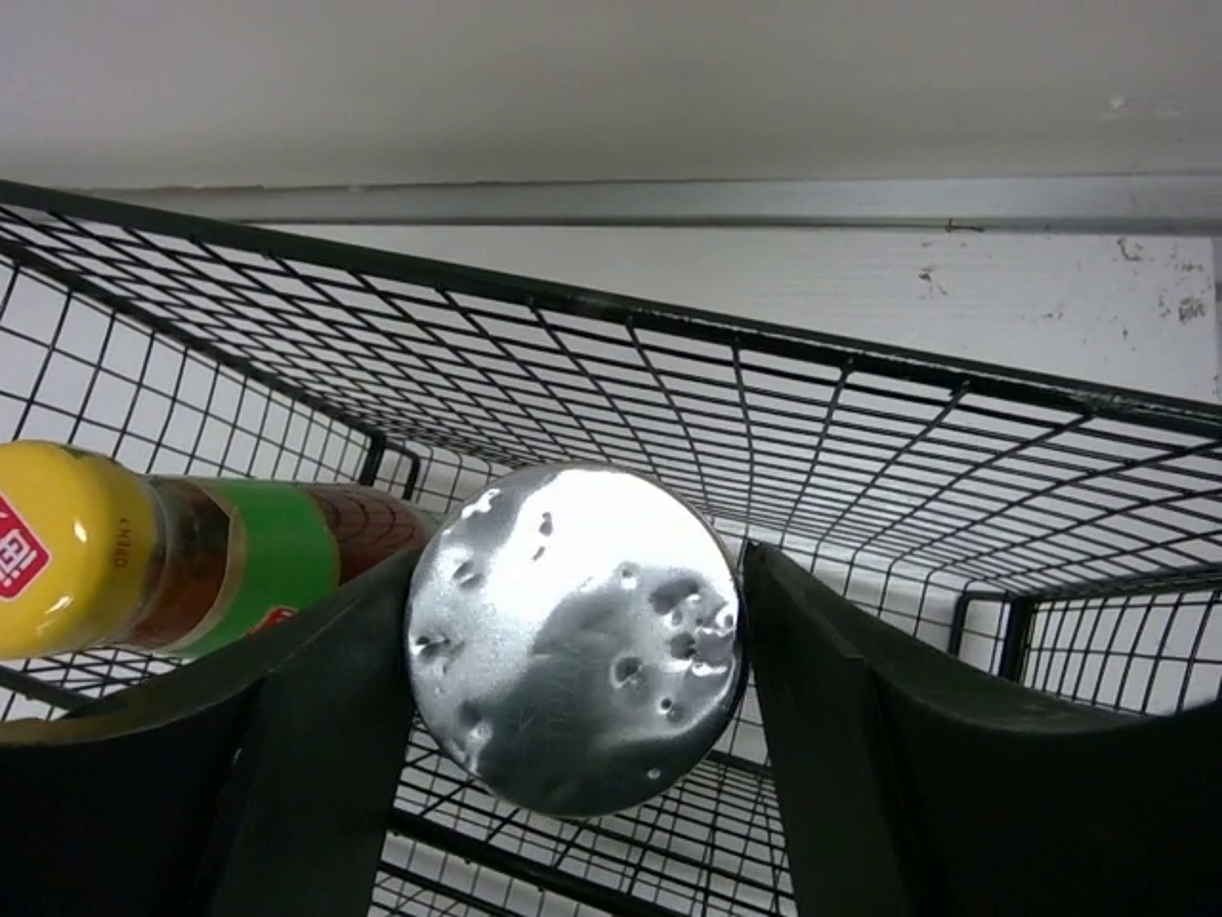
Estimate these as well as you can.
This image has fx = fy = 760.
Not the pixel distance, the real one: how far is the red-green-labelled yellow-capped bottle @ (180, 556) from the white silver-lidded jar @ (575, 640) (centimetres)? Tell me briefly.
Just about 6.7cm.
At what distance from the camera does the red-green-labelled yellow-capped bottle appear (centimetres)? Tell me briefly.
Somewhere near 12.4cm.
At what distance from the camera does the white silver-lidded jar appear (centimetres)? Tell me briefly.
11.5cm.
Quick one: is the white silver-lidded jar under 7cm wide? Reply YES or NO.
YES
